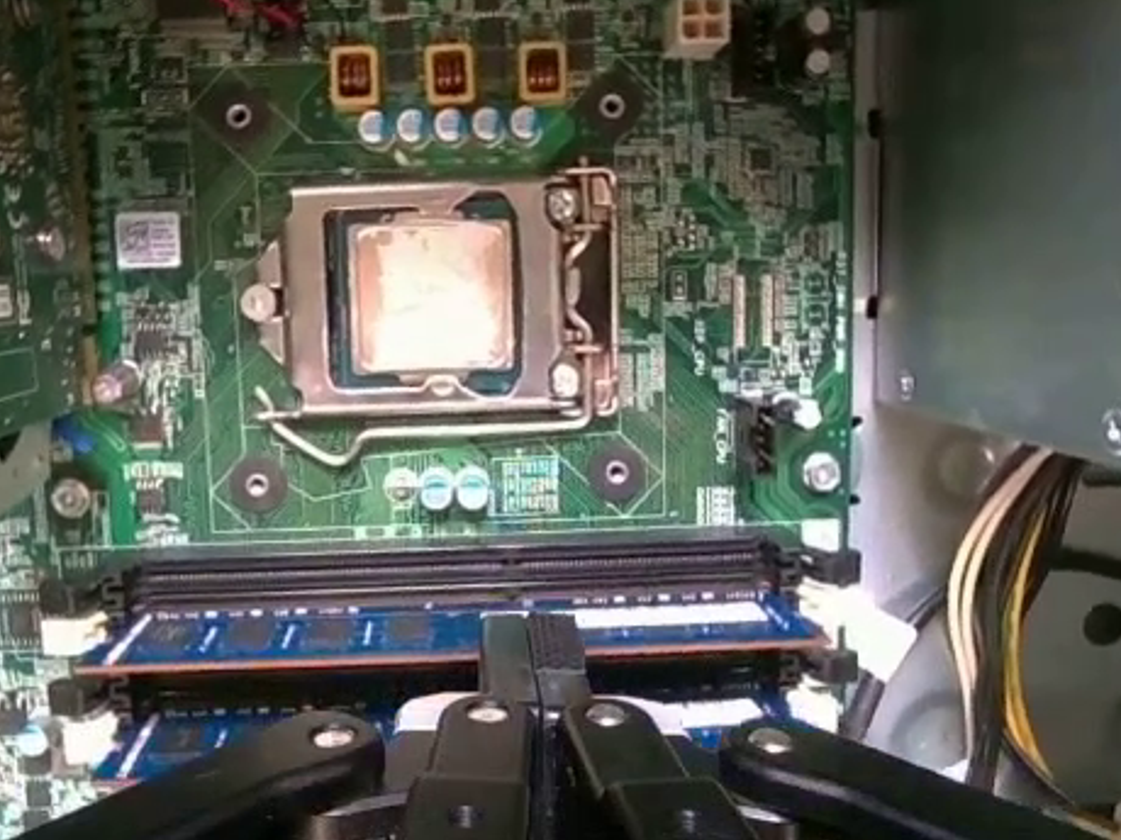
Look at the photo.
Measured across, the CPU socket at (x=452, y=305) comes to 5.2 cm.
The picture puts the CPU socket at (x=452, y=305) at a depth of 19.3 cm.
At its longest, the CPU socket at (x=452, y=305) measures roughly 7.3 cm.
